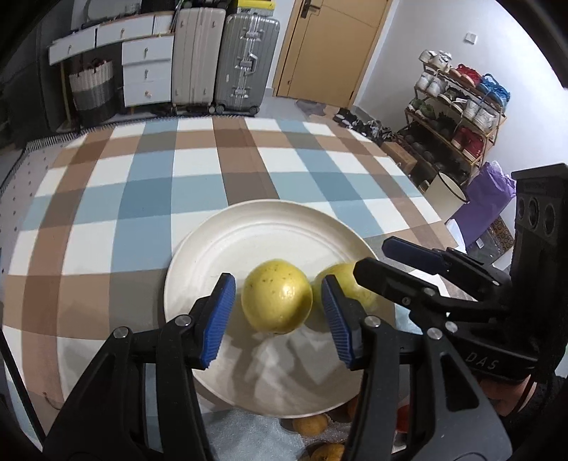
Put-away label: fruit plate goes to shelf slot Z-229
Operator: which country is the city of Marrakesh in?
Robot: Morocco
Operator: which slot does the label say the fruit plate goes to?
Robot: Z-229
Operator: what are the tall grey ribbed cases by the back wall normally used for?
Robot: packing clothes for travel
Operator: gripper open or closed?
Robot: The gripper is open, with its two blue-tipped fingers spread apart.
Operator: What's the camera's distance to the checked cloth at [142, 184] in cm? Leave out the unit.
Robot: 23.4
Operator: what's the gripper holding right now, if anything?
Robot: a round yellow-green fruit
